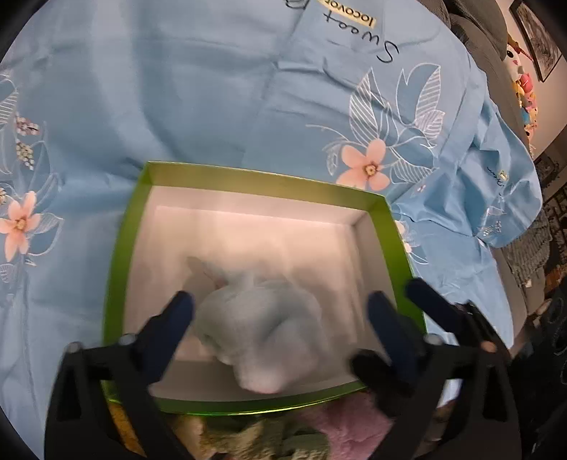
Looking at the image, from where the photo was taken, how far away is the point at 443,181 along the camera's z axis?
36.0 cm

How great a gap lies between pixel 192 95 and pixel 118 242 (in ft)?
0.464

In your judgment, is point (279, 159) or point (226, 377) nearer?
point (226, 377)

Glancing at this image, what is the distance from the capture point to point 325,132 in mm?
215

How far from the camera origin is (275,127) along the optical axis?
0.664 ft

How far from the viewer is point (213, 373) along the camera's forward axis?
15.8 centimetres

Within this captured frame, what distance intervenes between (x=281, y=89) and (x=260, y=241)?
0.536 ft

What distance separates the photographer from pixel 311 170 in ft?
0.812

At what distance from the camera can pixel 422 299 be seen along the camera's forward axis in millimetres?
128

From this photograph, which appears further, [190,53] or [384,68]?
[384,68]

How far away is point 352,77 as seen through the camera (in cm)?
17.4

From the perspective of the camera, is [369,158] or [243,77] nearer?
[243,77]

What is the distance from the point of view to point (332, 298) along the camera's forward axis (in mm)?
242

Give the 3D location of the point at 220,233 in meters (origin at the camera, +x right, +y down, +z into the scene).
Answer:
(-0.069, 0.004, 0.237)

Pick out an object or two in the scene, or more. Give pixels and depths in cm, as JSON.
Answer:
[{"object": "light blue sheet", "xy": [209, 104], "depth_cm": 17.3}]

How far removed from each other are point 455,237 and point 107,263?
694 mm

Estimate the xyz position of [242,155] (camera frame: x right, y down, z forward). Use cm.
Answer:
(-4.3, -7.8, 22.0)

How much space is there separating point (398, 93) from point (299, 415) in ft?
1.034
